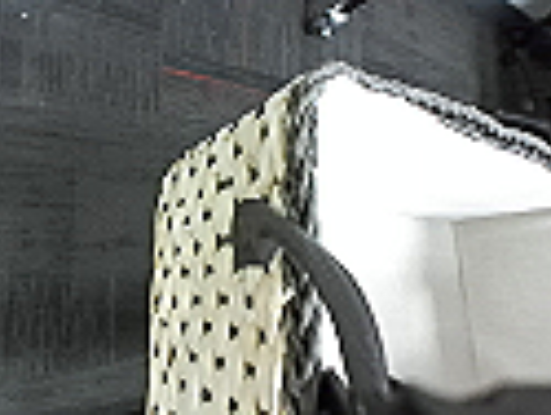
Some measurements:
Can you tell how far the dark carpet floor @ (x=24, y=222) is from the camera in cm?
64.2
Straight-line distance, the dark carpet floor @ (x=24, y=222) to point (x=94, y=253) in cm?
12.1
Where along the depth axis is point (x=509, y=90), counting from the camera in cm?
184.9
What's the camera depth reading for point (x=130, y=222) in cm?
74.4
quick q: point (x=33, y=214) under 30 cm from the cam? Answer yes or no.
no
In three-dimensional space, how far apart are point (x=509, y=90) and point (x=429, y=64) in cm?
66.4
When you look at this picture and think about how far things are from the camera, which would you say is nearer, point (x=6, y=377) or point (x=81, y=37)?
point (x=6, y=377)
So how far away from us is point (x=429, y=64) in this picture in cm?
144.5
